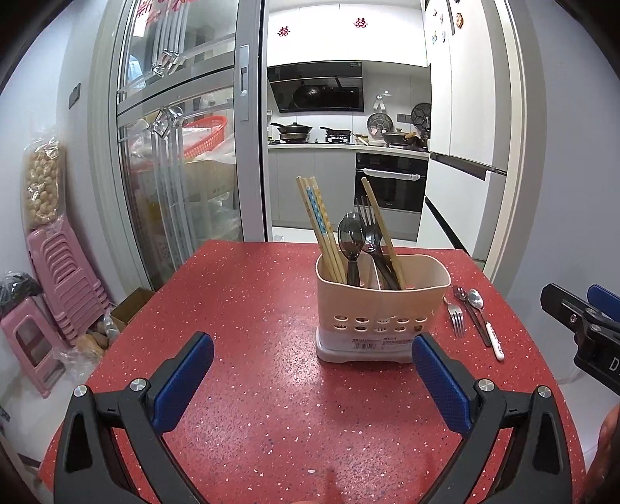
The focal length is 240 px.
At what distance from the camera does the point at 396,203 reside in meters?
1.878

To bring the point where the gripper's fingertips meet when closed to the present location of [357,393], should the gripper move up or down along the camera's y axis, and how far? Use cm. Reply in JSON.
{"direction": "down", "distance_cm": 12.6}

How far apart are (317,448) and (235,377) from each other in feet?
0.469

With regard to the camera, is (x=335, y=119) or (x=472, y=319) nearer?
(x=472, y=319)

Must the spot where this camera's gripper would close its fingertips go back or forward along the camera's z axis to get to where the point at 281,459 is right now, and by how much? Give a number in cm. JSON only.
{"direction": "forward", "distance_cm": 5.6}

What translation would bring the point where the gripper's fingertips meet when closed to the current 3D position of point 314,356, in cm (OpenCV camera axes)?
(0.3, 9.5, 18.8)

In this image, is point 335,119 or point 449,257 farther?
point 335,119

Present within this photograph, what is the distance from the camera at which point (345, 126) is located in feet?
6.860

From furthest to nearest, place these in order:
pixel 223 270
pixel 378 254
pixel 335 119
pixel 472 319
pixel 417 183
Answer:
pixel 335 119, pixel 417 183, pixel 223 270, pixel 472 319, pixel 378 254

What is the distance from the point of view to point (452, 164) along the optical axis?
32.39 inches

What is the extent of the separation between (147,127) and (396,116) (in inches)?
84.87

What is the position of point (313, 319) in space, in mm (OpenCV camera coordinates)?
(1, 90, 388)

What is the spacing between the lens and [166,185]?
673mm

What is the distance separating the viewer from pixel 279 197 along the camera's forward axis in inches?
84.54

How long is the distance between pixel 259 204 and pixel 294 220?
1.607 metres

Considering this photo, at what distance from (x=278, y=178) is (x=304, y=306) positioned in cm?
187.8

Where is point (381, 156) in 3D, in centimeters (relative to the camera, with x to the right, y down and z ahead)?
(55.6, -87.0, 173.5)

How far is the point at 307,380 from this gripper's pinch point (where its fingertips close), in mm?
191

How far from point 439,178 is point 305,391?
3.777ft

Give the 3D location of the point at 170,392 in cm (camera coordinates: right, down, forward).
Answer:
(-5.1, 4.6, 6.5)

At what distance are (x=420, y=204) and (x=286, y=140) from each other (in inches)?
53.58

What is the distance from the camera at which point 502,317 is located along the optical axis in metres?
0.353

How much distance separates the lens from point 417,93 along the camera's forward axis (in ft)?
5.639

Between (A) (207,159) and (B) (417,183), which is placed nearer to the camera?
(A) (207,159)

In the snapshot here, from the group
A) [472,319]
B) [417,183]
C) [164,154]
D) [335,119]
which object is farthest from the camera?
[335,119]

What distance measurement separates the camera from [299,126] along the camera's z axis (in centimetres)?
196.8

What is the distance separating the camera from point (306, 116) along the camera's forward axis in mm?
2116
